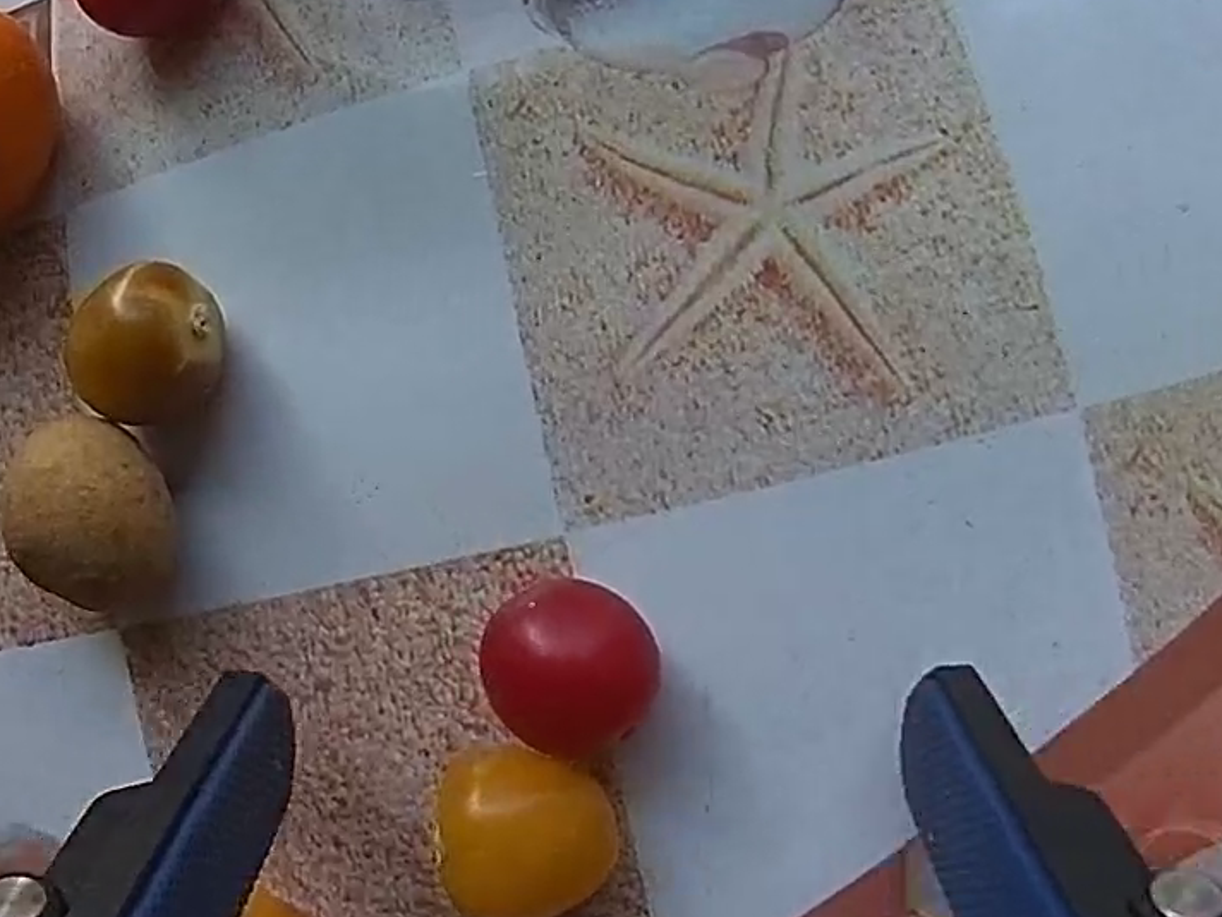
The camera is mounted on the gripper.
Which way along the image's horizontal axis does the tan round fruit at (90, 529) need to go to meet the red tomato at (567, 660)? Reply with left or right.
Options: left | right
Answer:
right
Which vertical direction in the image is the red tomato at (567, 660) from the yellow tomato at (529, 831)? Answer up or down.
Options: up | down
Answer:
up
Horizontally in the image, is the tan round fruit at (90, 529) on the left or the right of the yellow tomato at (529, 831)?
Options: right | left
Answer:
left
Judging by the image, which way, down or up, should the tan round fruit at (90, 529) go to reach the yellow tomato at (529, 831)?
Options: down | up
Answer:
down
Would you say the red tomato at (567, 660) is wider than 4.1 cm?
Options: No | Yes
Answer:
No
